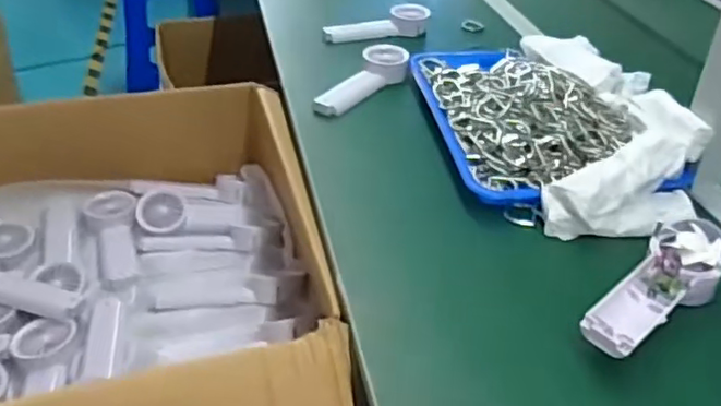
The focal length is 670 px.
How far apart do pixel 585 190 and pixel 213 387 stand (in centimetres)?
38.0

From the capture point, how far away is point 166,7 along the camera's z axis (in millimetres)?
2314

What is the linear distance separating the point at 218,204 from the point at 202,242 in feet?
0.262

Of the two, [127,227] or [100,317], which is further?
[127,227]

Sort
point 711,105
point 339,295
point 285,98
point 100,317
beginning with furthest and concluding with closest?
1. point 285,98
2. point 100,317
3. point 711,105
4. point 339,295

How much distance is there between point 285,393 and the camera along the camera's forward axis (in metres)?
0.530

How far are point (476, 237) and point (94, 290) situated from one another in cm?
46.0

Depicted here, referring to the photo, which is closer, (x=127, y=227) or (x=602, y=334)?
(x=602, y=334)

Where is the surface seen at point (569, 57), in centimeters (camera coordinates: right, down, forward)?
(28.0, -19.4, 86.6)

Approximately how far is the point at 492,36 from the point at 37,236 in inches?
28.25

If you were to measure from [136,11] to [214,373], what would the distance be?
2.045 metres

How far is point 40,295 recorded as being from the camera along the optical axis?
79.1cm

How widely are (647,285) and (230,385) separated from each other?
1.127 ft

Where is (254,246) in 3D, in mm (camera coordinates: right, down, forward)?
(-132, 53, 861)

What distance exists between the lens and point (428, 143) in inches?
31.76

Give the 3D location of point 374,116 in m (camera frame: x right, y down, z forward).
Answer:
(0.019, -0.112, 0.855)

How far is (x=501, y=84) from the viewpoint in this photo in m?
0.806

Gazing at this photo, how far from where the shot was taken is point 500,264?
2.015 feet

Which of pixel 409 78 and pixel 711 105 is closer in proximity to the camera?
pixel 711 105

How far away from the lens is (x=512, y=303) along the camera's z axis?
1.931 ft

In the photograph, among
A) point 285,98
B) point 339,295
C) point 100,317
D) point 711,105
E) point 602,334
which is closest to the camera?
point 602,334

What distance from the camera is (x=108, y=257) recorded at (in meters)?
0.857

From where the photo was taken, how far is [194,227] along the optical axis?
909 millimetres
